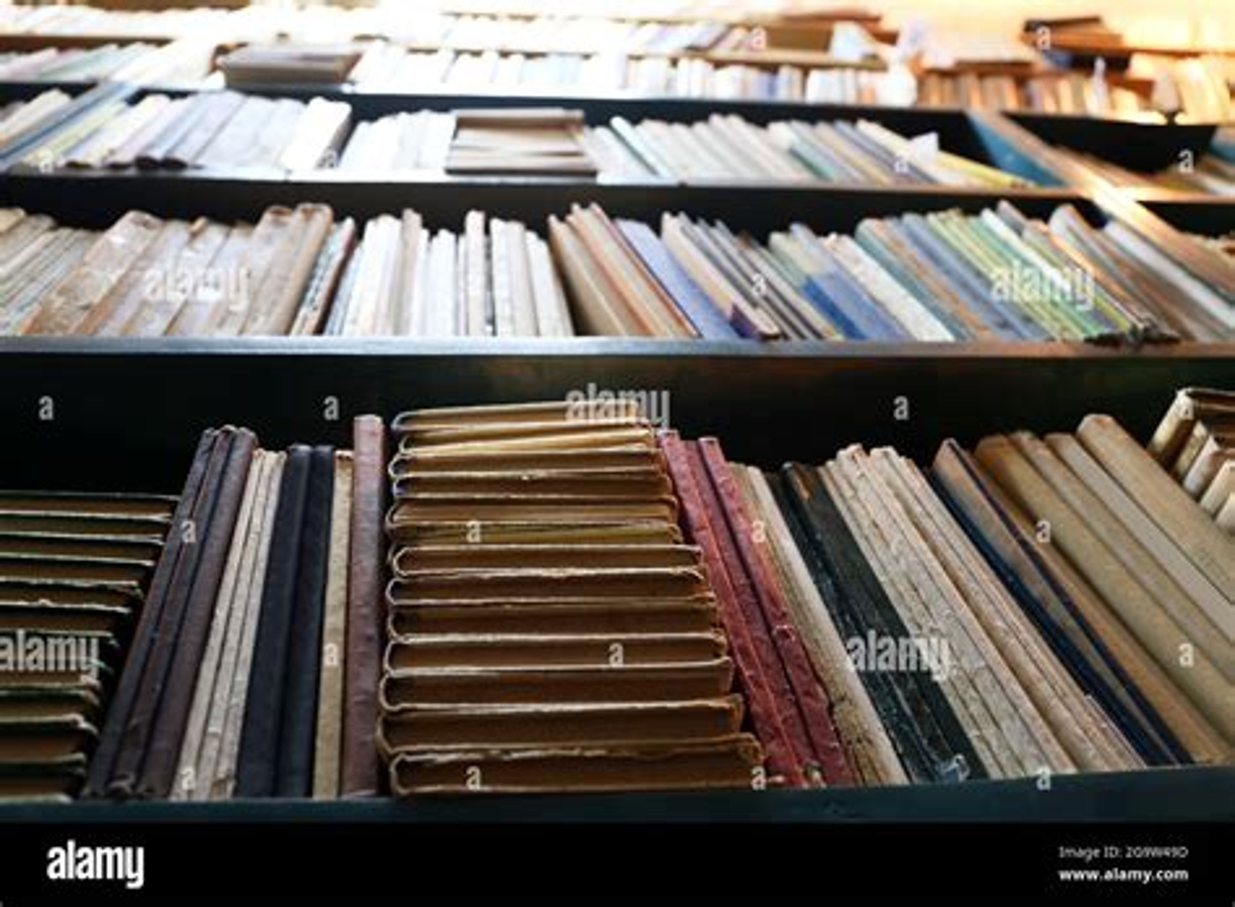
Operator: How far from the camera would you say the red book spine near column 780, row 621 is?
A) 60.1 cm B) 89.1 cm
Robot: B
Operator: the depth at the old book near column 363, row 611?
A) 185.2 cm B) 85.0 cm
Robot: B
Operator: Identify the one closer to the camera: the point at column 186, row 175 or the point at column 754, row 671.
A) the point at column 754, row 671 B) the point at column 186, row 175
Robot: A
